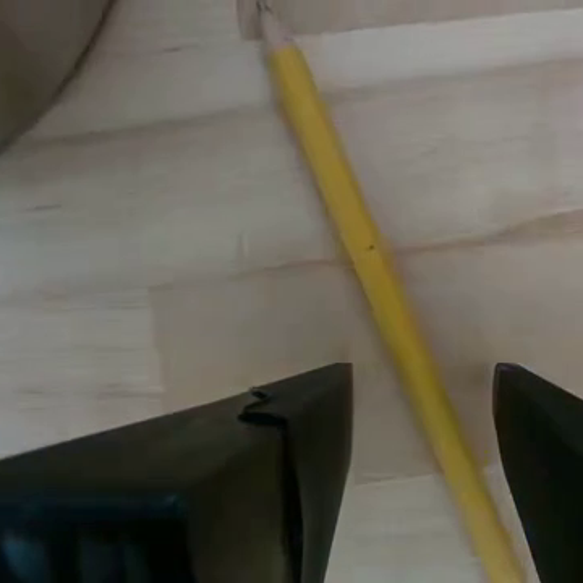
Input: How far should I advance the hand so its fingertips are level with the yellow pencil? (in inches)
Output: 0.6
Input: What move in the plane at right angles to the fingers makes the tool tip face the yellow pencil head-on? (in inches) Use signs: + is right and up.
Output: -0.9, 2.4
